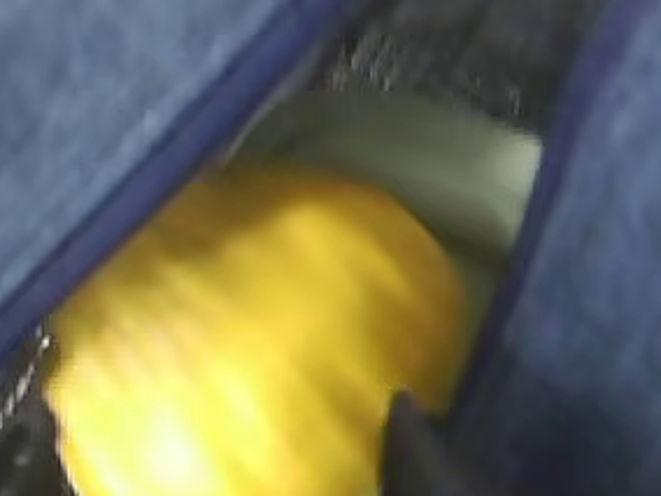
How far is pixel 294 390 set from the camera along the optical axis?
0.118m

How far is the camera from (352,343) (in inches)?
4.72

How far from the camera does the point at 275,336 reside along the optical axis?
11.9cm

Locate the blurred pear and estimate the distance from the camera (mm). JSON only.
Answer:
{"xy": [250, 355], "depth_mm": 118}

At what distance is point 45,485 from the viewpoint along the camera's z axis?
0.342ft

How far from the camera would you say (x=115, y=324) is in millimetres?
122

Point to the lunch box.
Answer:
[413,157]

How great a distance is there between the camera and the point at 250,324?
0.390 feet
